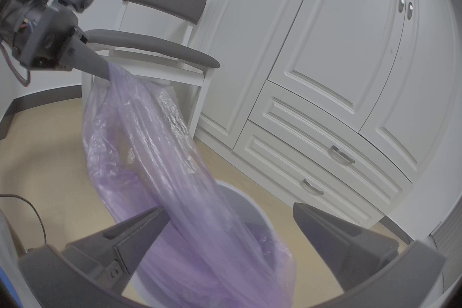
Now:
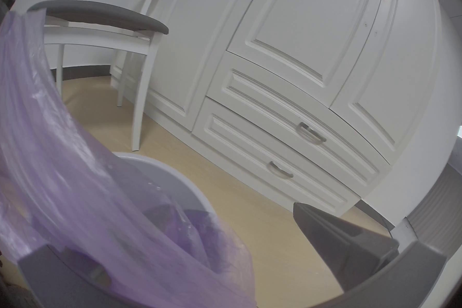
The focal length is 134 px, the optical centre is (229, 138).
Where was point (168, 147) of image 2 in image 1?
[211, 162]
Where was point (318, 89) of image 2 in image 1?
[348, 116]
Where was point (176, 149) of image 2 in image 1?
[218, 165]
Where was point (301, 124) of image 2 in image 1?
[333, 147]
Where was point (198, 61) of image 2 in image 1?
[240, 88]
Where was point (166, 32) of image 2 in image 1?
[218, 66]
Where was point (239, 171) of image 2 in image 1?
[274, 187]
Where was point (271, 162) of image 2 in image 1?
[304, 180]
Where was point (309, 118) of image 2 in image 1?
[340, 142]
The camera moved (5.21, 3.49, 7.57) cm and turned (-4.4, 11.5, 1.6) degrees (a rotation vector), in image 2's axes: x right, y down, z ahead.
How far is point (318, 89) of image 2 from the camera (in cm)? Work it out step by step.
Match in image 1: (348, 116)
Lens distortion: too large to triangulate
Depth by eye ≈ 36.4 cm
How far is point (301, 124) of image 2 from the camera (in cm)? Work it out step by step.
Match in image 1: (333, 147)
Lens distortion: too large to triangulate
Depth by eye ≈ 40.9 cm
